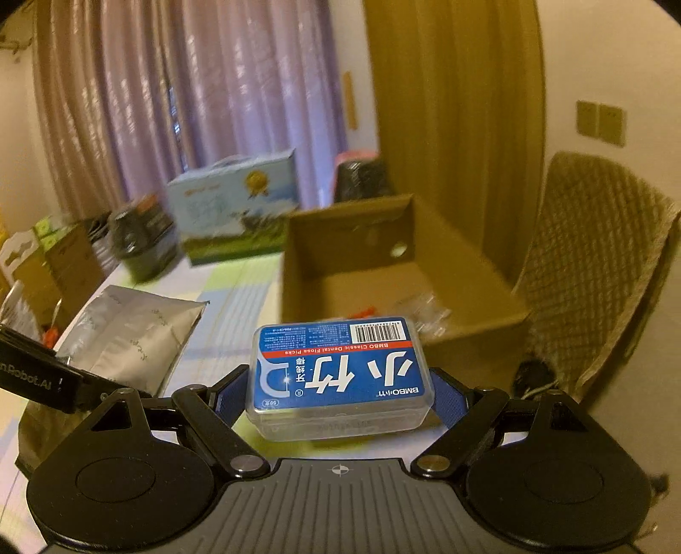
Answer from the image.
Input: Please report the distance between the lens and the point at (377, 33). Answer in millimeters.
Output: 553 millimetres, roughly.
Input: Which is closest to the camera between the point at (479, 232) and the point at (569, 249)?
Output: Looks like the point at (569, 249).
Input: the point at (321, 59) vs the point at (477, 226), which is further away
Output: It's the point at (321, 59).
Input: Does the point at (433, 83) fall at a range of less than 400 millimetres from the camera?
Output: No.
